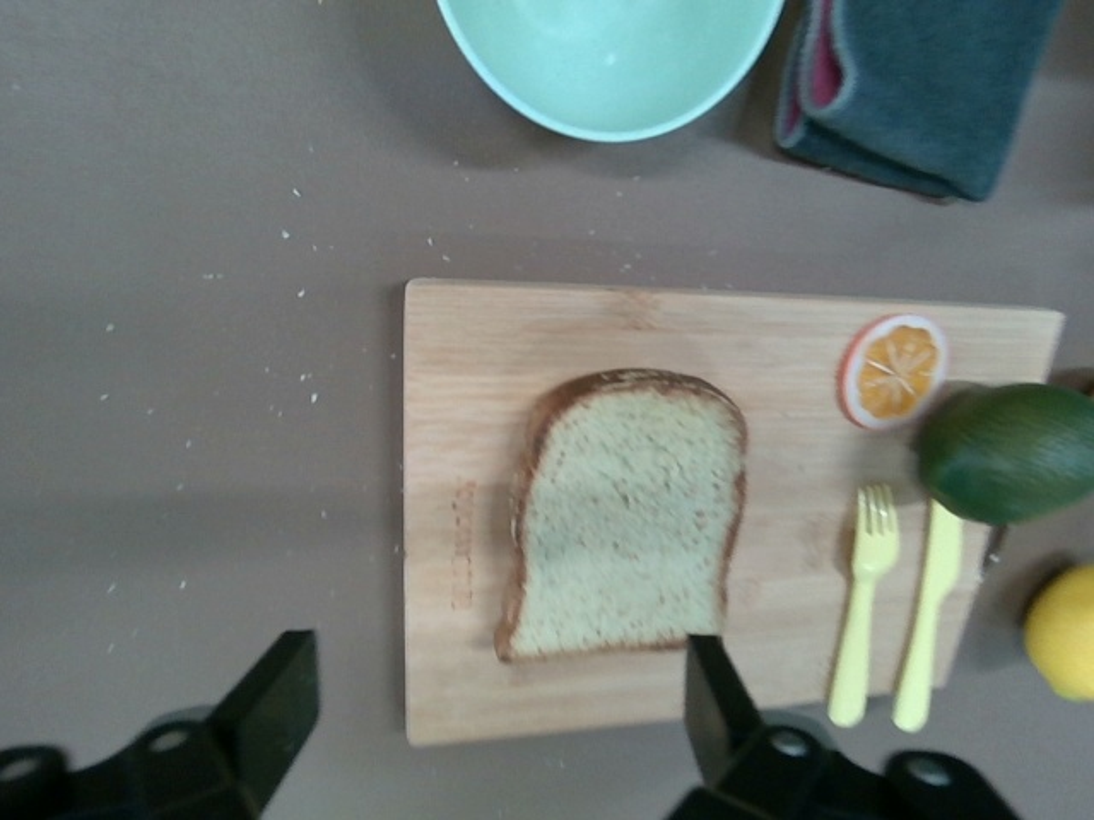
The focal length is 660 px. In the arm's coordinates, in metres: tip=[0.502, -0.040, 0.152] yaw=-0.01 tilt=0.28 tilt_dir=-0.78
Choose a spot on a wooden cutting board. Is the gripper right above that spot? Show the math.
Wooden cutting board: at (718, 351)
Going straight down, the gripper lands at: (460, 454)
Error right in the picture ≈ 0.120 m
Error up in the picture ≈ 0.041 m
Picture right, in the arm's axes = (cos(yaw), sin(yaw)) = (cos(-0.01), sin(-0.01)) = (1.000, -0.010)
Picture up, in the arm's axes = (-sin(yaw), cos(yaw)) = (0.010, 1.000)
Move = error right × picture right + error up × picture up = 0.120 × (1.000, -0.010) + 0.041 × (0.010, 1.000) = (0.120, 0.040) m
Goal = tip + move = (0.502, -0.040) + (0.120, 0.040) = (0.622, 0.000) m
Length of the move = √(0.120² + 0.040²) = 0.126 m
Lined up (within 0.02 m)? 0.126 ≥ 0.02, so no
